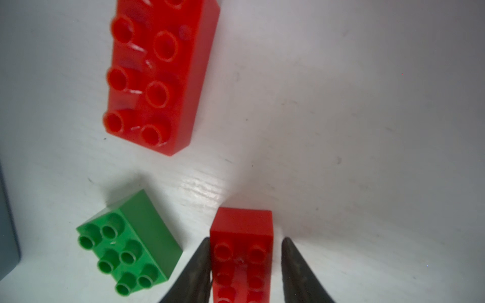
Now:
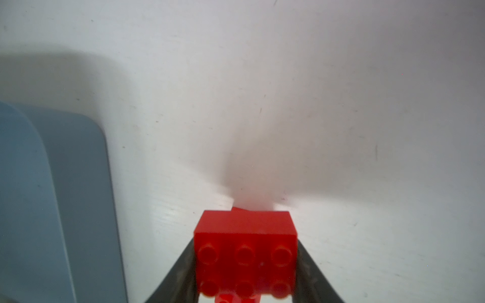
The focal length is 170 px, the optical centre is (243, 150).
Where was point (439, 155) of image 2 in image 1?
out of view
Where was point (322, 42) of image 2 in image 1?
out of view
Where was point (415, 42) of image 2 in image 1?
out of view
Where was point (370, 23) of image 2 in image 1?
out of view
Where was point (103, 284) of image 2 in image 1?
out of view
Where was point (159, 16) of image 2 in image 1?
out of view
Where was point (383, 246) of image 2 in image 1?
[379, 76]
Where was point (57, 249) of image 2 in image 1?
out of view
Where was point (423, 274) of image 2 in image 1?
[424, 129]
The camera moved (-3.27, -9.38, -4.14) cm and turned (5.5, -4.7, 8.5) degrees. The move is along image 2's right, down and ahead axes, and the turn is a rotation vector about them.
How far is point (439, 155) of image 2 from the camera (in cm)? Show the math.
Same point in image 1: out of view, so can't triangulate
Depth ≈ 10.1 cm
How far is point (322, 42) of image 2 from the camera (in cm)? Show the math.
Same point in image 1: out of view, so can't triangulate
Depth ≈ 9.8 cm
